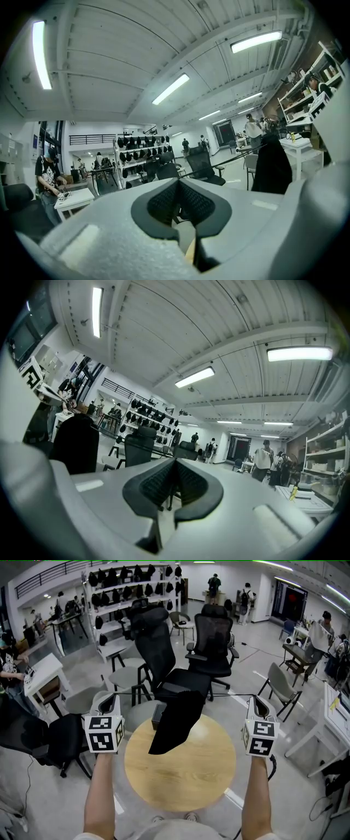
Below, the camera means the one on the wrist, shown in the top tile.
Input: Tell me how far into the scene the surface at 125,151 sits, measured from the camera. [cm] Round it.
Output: 201
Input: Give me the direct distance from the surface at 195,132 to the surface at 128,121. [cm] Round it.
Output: 356
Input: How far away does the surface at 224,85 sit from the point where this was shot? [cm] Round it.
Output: 231
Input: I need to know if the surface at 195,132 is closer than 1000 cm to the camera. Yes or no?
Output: Yes
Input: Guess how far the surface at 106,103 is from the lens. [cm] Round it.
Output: 193
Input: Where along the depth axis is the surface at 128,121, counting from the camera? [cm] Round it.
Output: 293
